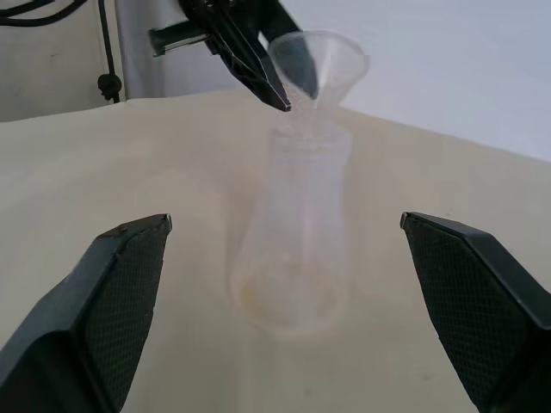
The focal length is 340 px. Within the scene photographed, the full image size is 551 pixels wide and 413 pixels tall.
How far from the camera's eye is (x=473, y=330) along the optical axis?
6.9cm

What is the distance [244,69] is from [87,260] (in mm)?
163

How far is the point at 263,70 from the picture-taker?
19.6 cm

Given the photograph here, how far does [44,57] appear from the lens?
2.878ft

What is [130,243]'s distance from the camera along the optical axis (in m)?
0.073

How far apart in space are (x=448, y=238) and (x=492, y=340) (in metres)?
0.023

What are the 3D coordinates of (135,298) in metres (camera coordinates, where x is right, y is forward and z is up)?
(-0.030, 0.075, -0.020)

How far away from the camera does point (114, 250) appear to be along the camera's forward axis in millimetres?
69

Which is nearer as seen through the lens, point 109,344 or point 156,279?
point 109,344

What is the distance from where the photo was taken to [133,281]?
0.074 m

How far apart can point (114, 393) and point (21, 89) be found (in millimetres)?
1085

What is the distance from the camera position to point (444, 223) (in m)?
0.083

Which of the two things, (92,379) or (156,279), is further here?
(156,279)

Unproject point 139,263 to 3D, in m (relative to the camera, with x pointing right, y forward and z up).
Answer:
(-0.030, 0.077, -0.013)

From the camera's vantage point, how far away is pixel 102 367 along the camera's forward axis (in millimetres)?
61

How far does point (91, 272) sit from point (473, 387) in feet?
0.262
